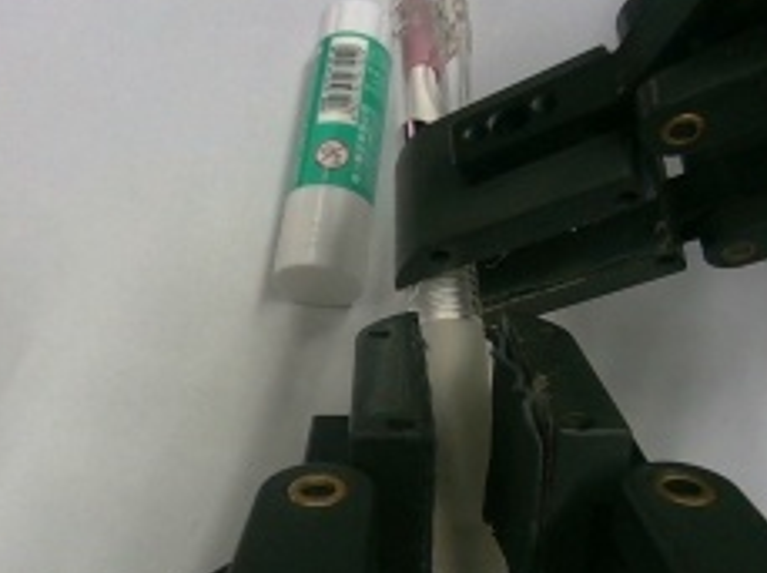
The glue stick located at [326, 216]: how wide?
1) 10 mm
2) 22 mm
2) 22 mm
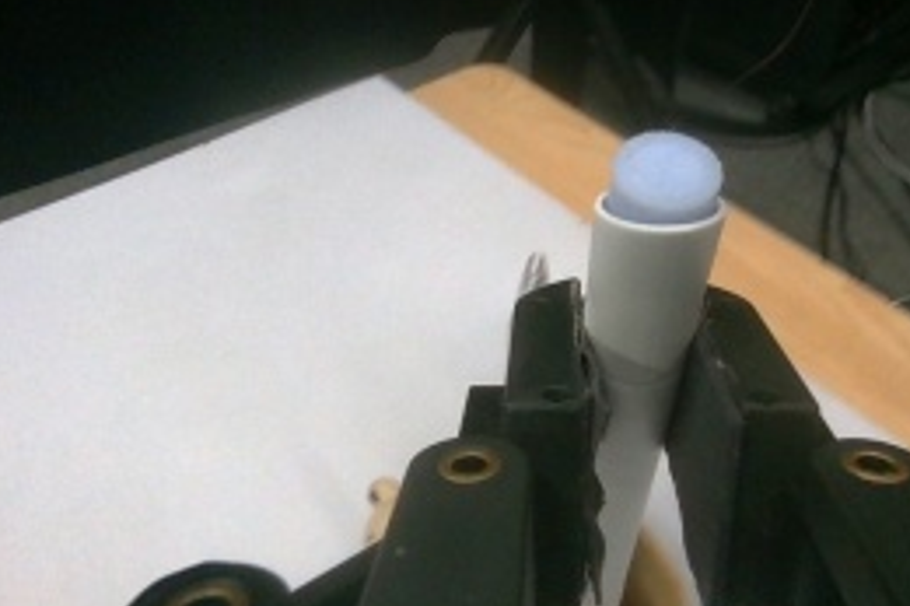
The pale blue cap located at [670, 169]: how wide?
11 mm
